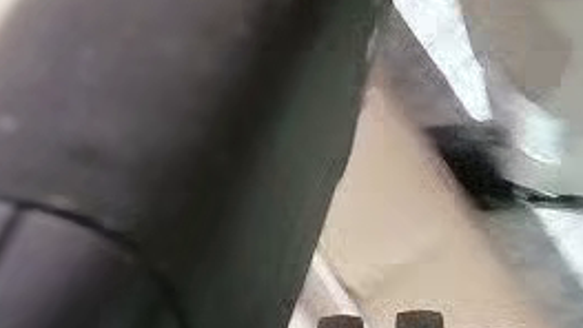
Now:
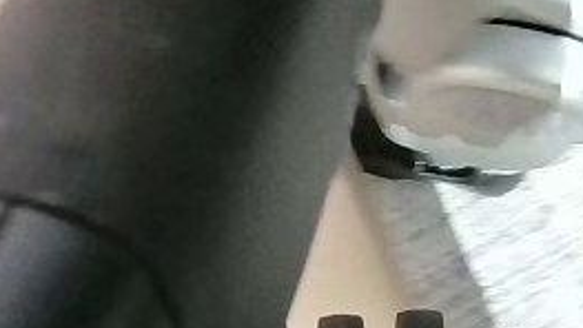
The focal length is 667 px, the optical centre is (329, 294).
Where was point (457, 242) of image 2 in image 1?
[575, 261]
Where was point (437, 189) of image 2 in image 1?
[546, 211]
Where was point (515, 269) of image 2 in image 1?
out of view
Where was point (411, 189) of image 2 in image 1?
[518, 216]
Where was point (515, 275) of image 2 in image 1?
out of view
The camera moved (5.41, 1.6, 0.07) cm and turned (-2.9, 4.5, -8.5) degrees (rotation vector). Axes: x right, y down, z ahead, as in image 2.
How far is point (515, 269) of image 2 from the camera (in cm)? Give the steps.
Match in image 1: out of view, so can't triangulate
Depth by eye ~ 56.0 cm
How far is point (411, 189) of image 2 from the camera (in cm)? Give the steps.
Match in image 1: (518, 216)
Lens distortion: small
With the camera's turn undone = (518, 216) rotated by (2.9, -4.5, 8.5) degrees = (475, 208)
Shift in x = 475 - 411 = 64 px
Pixels from centre = 475 - 329 = 146 px
Depth = (focal length * move right - pixels from centre * move ahead) / shift = (667 * 5.41 - 146 * 0.07) / 64 = (3608.47 - 10.22) / 64 = 3598.25 / 64 = 56.2 cm
